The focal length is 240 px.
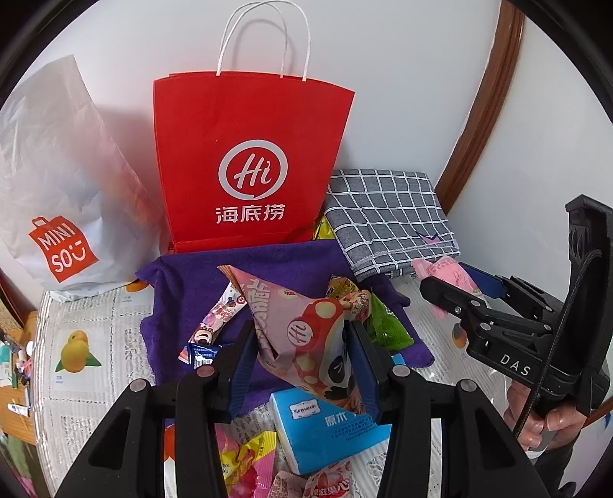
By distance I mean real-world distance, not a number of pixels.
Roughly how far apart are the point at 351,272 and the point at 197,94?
1.081 feet

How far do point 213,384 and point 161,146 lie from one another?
0.776ft

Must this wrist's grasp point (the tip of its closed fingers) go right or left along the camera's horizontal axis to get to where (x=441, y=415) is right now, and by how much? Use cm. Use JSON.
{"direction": "right", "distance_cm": 4.8}

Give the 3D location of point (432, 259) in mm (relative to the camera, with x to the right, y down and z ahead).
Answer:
(255, -13, 413)

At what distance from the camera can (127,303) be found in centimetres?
26.5

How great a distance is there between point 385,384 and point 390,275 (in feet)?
1.152

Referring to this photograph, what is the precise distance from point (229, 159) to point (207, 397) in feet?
0.800

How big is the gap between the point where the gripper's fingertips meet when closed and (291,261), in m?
0.244

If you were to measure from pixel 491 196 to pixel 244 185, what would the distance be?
0.628m

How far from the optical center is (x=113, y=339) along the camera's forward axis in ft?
0.742

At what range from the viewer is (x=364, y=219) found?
0.408 meters

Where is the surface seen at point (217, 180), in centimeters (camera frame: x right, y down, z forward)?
(-10.0, -10.1, 25.3)

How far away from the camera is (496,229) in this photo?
0.481 meters

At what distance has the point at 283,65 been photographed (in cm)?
24.9

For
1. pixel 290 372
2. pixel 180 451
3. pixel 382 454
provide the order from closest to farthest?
pixel 180 451 → pixel 290 372 → pixel 382 454

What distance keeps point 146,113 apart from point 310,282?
1.181 ft

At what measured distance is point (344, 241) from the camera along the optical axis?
14.44 inches

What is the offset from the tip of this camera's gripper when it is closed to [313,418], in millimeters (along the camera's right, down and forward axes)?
(10, 102, 50)

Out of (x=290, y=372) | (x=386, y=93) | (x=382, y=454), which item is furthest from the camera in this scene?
(x=386, y=93)

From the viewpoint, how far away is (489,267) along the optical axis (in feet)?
1.698

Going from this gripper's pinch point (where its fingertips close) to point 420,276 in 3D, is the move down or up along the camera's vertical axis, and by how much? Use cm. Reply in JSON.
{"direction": "up", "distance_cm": 2.6}

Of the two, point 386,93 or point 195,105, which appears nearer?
point 195,105

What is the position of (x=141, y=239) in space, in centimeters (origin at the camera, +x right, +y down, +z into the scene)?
(-21.6, -3.6, 26.2)

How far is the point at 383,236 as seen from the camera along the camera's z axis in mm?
396

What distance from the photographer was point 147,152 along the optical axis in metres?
0.269

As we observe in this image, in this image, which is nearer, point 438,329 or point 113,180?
point 113,180

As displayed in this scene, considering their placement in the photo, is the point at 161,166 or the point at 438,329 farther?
the point at 438,329
